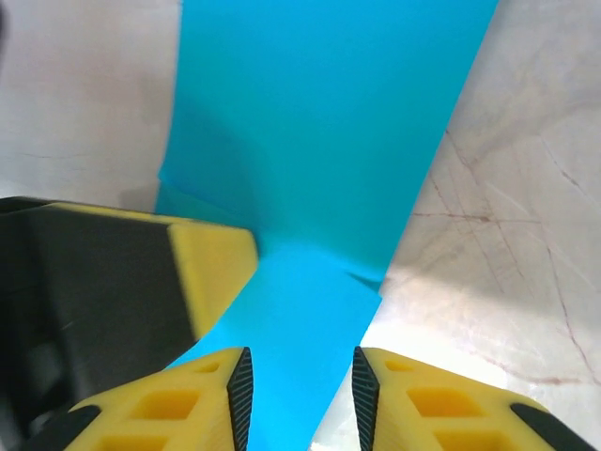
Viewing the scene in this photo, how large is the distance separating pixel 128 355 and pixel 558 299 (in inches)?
4.82

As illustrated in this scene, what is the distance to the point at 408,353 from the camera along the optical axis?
0.417 ft

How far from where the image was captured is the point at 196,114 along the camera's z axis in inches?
5.47

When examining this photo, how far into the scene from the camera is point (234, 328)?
153mm

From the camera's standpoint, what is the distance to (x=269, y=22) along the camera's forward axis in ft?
0.399

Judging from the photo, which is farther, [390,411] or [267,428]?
[267,428]

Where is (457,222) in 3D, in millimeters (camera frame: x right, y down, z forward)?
(50, -1, 113)

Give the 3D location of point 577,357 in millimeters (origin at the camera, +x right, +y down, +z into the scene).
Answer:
(83, 38, 108)

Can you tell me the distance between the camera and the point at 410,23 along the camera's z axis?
4.18 inches

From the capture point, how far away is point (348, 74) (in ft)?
0.379

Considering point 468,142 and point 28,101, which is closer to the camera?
point 468,142

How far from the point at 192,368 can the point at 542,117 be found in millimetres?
109

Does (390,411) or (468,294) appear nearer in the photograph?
(390,411)

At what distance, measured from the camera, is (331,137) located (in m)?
0.122

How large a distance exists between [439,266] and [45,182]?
0.594 ft

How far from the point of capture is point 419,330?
0.124 meters

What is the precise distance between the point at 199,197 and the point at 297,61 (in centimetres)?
6.3

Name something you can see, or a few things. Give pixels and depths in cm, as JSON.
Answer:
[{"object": "flat paper", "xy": [319, 123], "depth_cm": 12.2}]
